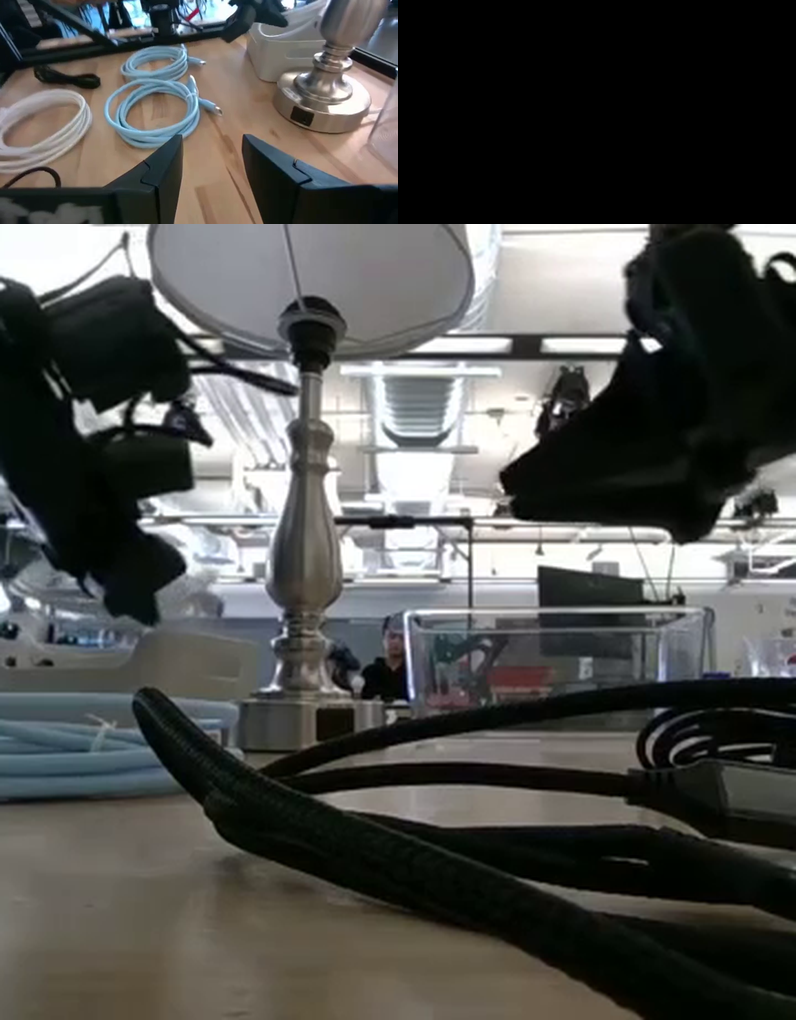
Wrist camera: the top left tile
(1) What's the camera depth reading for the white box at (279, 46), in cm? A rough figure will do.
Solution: 32 cm
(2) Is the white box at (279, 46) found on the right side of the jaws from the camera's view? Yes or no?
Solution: yes
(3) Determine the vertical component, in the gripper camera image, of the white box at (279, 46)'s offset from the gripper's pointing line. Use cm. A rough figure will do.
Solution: 4 cm up
